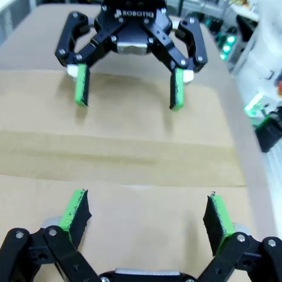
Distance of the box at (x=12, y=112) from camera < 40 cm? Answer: Yes.
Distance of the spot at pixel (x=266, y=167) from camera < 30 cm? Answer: No.
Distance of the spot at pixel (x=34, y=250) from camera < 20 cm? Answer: Yes.
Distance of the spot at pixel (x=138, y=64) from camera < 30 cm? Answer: No.
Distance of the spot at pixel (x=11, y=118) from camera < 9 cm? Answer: No.
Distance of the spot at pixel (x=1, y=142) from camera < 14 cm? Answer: No.
